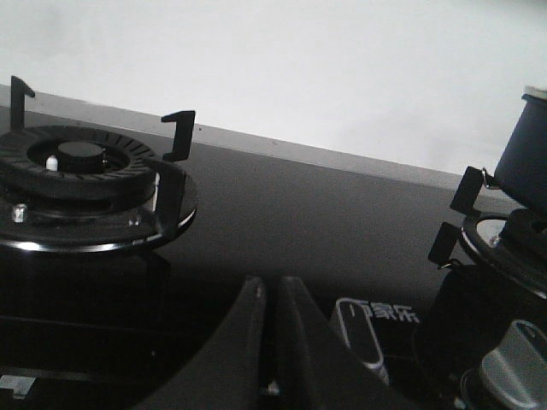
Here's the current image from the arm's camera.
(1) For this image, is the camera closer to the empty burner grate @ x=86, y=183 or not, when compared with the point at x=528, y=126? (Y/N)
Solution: Y
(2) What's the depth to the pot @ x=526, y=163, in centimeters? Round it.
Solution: That's 35 cm.
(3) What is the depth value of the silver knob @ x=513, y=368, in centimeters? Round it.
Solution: Close to 22 cm.
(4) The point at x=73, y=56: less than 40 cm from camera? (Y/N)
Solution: N
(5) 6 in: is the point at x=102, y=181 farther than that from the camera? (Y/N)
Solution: Y
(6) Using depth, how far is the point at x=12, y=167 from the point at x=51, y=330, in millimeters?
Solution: Around 122 mm, point to point.
